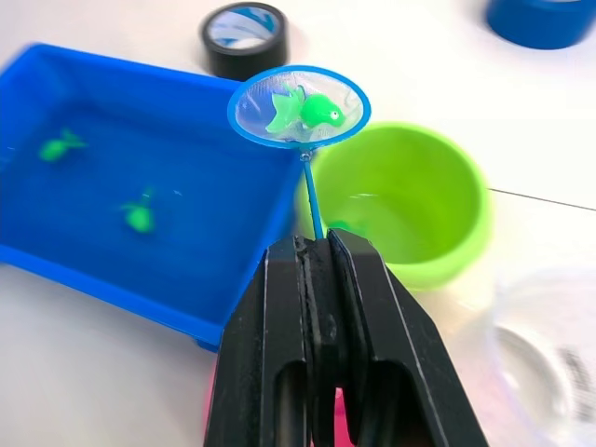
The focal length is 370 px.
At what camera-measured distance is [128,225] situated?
29.4 centimetres

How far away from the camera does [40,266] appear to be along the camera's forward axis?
23.3cm

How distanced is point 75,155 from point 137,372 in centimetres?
21.1

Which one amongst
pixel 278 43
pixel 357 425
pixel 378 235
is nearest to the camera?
pixel 357 425

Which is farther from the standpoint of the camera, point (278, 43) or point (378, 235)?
point (278, 43)

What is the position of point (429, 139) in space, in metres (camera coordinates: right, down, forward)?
(0.087, -0.053, 0.239)

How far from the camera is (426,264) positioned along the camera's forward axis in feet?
0.67

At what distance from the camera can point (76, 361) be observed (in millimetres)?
252

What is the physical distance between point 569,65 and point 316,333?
0.47 m

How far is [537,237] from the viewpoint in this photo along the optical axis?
28.2 centimetres

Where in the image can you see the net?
[300,106]

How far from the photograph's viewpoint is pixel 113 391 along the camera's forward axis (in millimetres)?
242

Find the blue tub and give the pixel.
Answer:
(112, 186)

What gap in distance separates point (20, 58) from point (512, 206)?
0.45 meters

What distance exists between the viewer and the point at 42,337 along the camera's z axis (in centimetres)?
26.0

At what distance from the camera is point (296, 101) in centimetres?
19.2

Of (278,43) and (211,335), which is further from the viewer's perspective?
(278,43)

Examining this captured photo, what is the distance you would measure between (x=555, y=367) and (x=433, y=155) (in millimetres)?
158

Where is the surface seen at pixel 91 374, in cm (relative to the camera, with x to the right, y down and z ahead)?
(-14.2, 10.6, 24.8)
